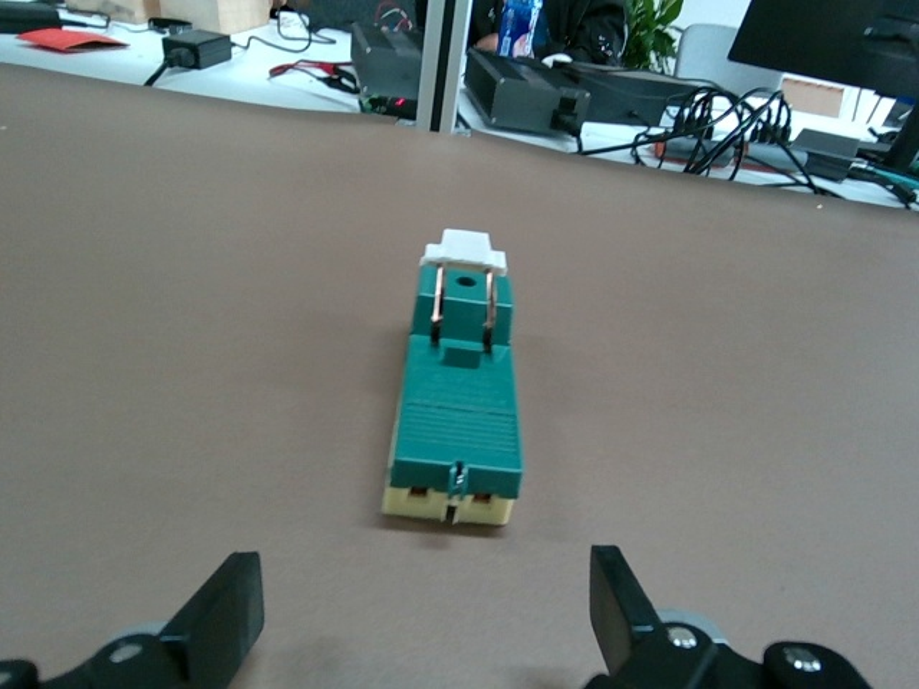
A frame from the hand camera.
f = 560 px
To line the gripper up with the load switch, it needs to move 0.8 cm to the right.
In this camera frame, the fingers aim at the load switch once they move up.
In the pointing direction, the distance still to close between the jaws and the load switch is 4.0 cm.
